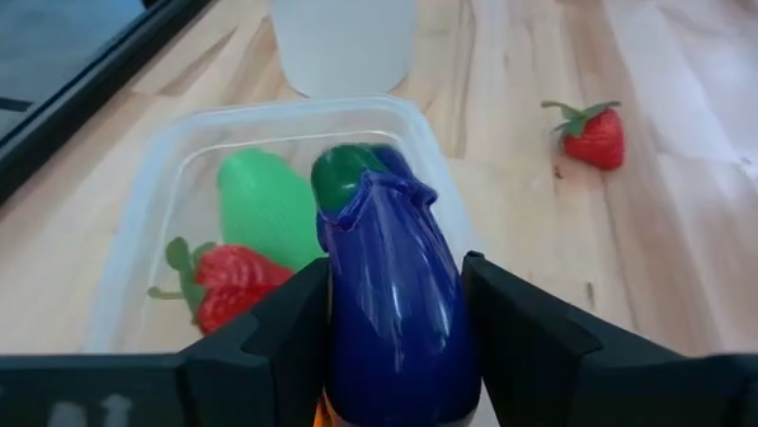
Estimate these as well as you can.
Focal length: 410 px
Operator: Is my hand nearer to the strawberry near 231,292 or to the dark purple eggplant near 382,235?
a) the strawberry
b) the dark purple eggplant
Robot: b)
